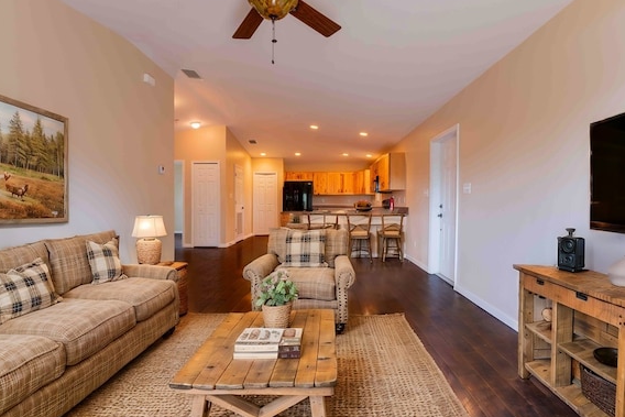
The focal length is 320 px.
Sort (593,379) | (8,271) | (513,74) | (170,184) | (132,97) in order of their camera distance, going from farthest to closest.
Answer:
(170,184) → (132,97) → (513,74) → (8,271) → (593,379)

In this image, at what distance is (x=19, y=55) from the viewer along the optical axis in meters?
2.34

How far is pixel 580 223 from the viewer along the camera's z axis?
6.85 feet

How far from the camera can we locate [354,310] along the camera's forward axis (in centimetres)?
327

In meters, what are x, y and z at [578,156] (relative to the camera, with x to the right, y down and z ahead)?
(1.77, -0.34, 2.10)

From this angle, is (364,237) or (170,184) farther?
(364,237)

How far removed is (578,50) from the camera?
2.14m

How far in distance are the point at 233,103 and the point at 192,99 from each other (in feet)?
2.18

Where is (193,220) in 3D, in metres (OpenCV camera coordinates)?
(-2.78, 0.29, 7.60)

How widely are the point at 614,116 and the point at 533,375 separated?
1602 millimetres

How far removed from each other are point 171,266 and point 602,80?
139 inches

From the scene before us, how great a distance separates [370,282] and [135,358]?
296cm

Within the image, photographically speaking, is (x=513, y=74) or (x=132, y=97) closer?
(x=513, y=74)

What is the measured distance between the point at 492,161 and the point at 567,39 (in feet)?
3.86

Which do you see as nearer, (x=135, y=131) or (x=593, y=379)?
(x=593, y=379)

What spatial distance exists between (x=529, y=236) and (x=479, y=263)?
35.5 inches

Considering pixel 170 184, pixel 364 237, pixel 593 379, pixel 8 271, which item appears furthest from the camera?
pixel 364 237

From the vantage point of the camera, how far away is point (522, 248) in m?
2.66

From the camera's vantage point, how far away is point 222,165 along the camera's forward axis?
7332 millimetres

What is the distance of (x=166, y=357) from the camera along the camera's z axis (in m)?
2.33

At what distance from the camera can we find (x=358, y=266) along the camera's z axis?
5477 mm

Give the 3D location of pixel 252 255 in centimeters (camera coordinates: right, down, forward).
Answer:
(-120, 96, 650)

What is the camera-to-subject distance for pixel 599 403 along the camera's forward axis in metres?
1.55
